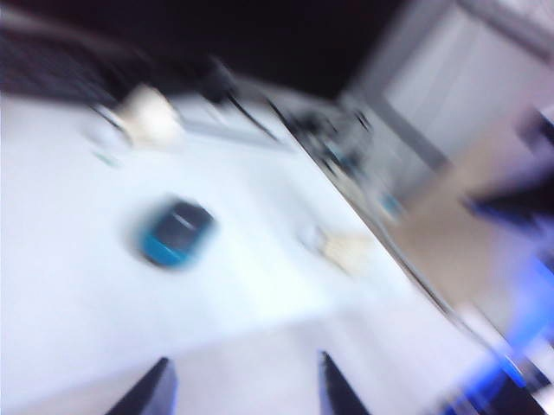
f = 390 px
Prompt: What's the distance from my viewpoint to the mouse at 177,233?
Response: 34.7 cm

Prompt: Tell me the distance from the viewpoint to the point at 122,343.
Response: 28.6 cm

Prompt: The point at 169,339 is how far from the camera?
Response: 30.8 cm

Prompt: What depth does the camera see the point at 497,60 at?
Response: 73.2 cm

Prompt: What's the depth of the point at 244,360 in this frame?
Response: 40.0 cm

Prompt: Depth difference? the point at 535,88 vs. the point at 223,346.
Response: 18.0 cm

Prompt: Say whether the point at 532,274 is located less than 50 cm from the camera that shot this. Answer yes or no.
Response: no

